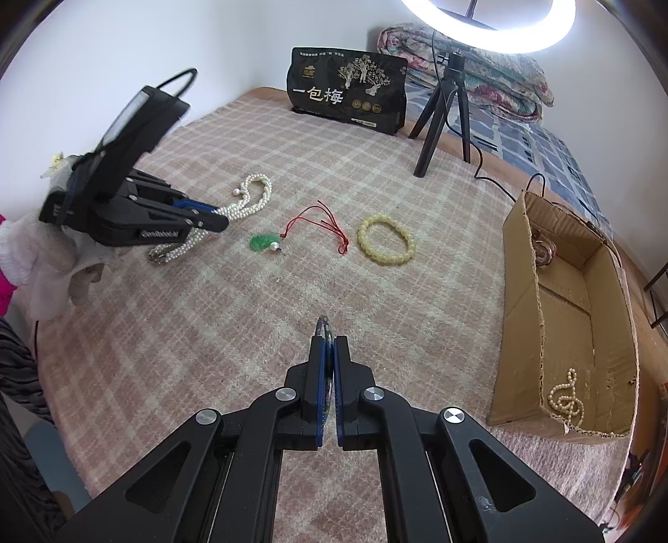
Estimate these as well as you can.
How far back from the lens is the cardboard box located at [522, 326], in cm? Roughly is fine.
~15 centimetres
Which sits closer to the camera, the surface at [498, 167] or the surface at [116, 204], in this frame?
the surface at [116, 204]
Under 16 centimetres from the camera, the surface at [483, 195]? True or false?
false
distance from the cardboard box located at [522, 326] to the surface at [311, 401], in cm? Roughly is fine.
~17 centimetres
